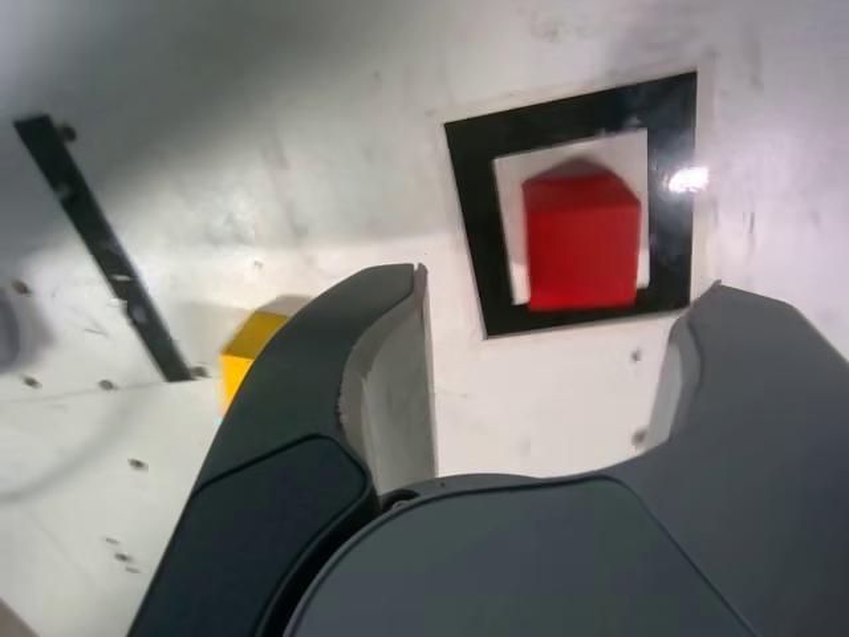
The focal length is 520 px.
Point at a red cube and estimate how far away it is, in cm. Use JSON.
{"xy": [581, 219], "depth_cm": 18.4}
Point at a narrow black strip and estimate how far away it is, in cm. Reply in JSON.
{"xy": [40, 136], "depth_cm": 23.3}
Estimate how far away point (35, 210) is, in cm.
25.3
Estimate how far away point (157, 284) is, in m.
0.268
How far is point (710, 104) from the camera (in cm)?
19.7
